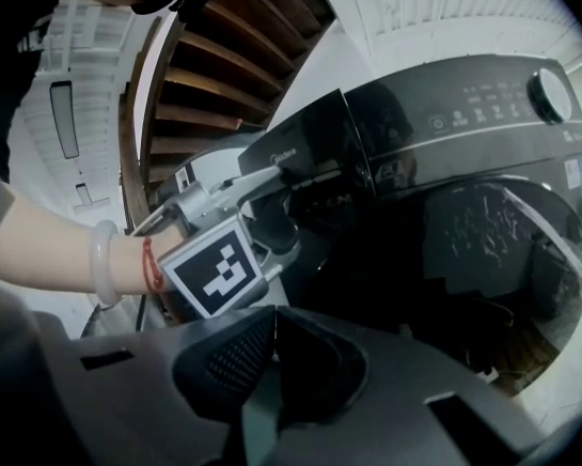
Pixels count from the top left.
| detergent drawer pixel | (325, 148) |
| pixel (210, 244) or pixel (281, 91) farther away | Pixel (281, 91) |
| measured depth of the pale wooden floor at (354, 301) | Pale wooden floor not visible |
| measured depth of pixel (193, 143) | 1.228 meters |
